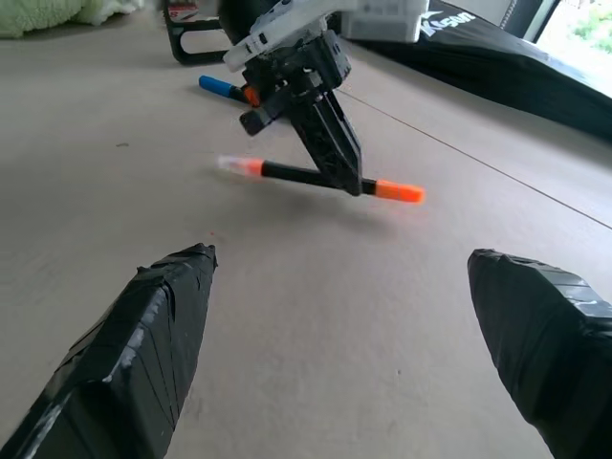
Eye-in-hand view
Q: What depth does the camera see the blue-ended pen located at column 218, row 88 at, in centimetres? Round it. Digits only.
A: 31
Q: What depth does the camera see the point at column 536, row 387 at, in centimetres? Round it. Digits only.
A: 7
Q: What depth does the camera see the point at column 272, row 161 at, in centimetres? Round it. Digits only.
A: 26
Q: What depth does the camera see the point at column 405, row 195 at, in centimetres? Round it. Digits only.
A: 24
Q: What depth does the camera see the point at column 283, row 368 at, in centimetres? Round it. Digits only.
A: 16
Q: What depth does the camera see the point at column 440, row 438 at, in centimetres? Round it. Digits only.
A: 15
